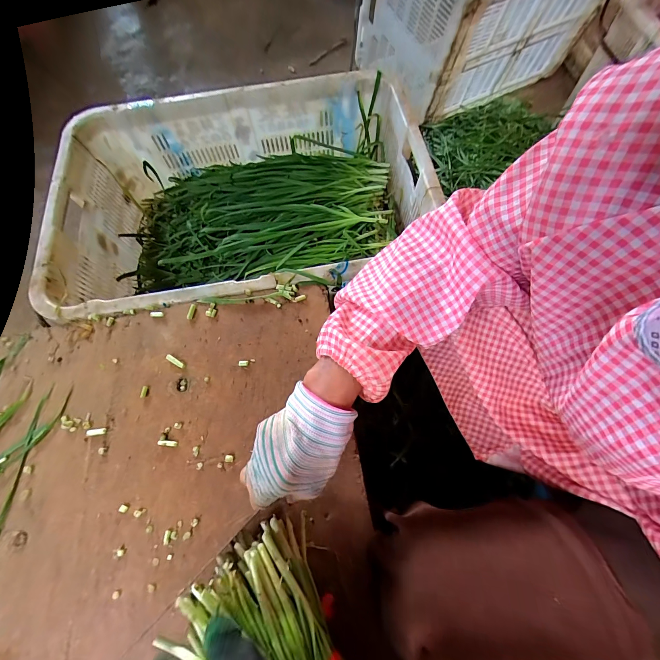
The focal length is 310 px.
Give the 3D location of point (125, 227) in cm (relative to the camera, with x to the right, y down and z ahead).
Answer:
(-47.5, -23.8, 72.7)

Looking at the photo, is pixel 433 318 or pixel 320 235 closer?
pixel 433 318

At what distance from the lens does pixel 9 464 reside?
0.393 m

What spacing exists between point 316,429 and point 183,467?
0.205m

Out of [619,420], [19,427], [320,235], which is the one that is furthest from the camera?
[320,235]

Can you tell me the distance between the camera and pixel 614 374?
7.38 inches

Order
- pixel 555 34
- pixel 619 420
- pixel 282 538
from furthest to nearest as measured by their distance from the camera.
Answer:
pixel 555 34 > pixel 282 538 > pixel 619 420

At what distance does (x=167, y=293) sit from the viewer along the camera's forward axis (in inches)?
18.51

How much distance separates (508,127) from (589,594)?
107.5cm

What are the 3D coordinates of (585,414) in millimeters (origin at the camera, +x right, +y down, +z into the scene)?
(183, 61, 224)

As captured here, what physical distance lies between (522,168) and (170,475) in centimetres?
48.1

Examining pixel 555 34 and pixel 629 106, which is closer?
pixel 629 106

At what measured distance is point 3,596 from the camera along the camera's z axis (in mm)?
340

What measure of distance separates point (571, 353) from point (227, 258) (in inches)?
21.69

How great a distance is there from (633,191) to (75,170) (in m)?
0.812

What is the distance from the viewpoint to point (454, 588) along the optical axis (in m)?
0.254

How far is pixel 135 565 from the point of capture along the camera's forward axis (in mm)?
343

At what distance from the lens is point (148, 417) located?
401 millimetres

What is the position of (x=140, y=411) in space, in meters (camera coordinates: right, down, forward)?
(-0.245, 0.105, 0.405)

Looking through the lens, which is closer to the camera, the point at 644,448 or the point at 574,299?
the point at 644,448

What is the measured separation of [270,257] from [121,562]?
0.477 m

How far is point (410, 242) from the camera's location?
332 mm

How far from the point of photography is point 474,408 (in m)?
0.476
